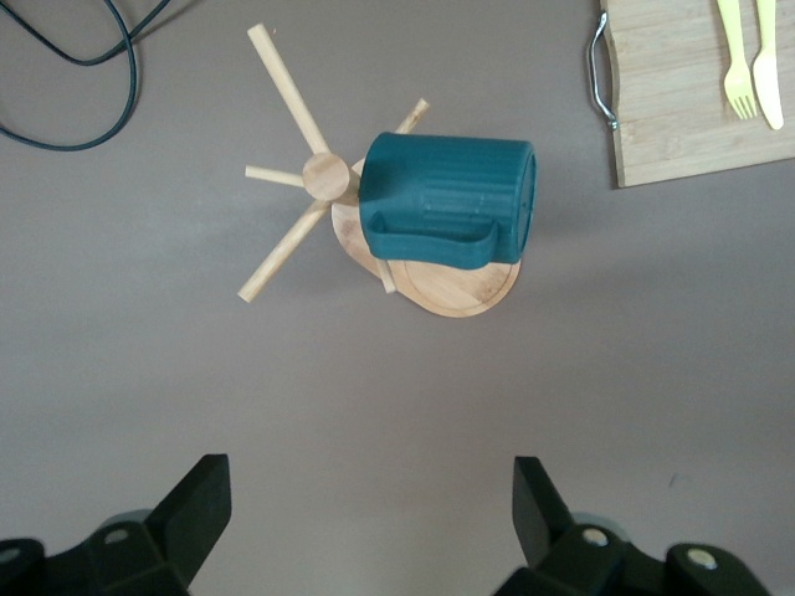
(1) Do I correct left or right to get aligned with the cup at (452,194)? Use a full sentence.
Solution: To bring the tool in line with the cup at (452,194), nudge it right.
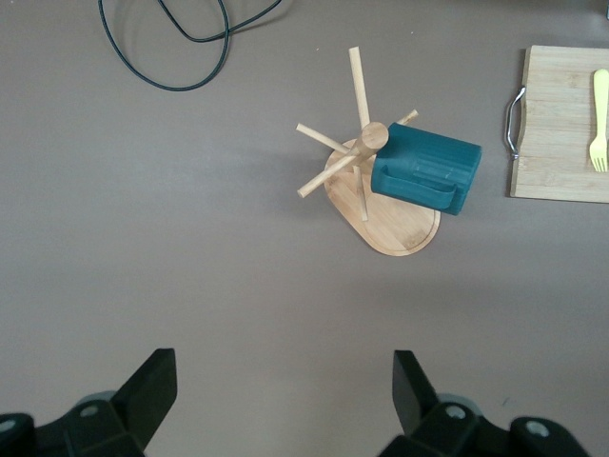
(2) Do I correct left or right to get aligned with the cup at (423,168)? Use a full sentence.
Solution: To bring the tool in line with the cup at (423,168), nudge it right.
